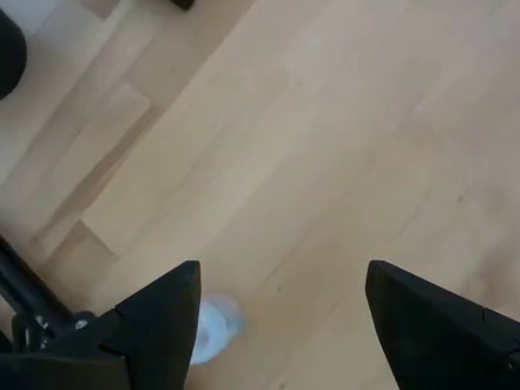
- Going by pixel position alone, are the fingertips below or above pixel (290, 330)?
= above
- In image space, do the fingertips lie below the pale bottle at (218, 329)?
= no
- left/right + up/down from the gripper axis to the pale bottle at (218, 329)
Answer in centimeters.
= left 2.7, down 8.0
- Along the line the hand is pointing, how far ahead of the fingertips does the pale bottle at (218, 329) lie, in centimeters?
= 8.6
